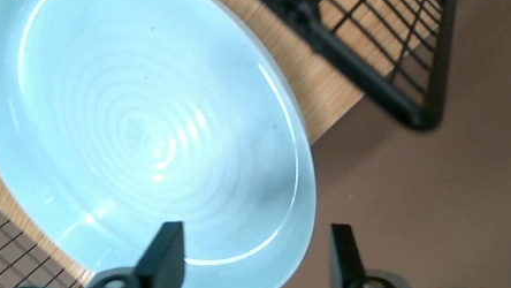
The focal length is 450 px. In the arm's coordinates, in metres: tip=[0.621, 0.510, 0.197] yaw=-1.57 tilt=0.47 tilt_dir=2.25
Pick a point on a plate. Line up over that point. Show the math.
Plate: pixel (131, 107)
Spot straight below the gripper: (276, 222)
Gap right in the picture ≈ -0.070 m
Gap up in the picture ≈ 0.035 m
Picture right, in the arm's axes = (cos(yaw), sin(yaw)) = (cos(-1.57), sin(-1.57)) = (0.001, -1.000)
Picture up, in the arm's axes = (-sin(yaw), cos(yaw)) = (1.000, 0.001)
Move = gap right × picture right + gap up × picture up = -0.070 × (0.001, -1.000) + 0.035 × (1.000, 0.001) = (0.035, 0.070) m
Goal = tip + move = (0.621, 0.510) + (0.035, 0.070) = (0.656, 0.580) m
Distance to move = √(0.035² + 0.070²) = 0.078 m
Lined up to begin with (within 0.02 m)? 0.078 ≥ 0.02, so no
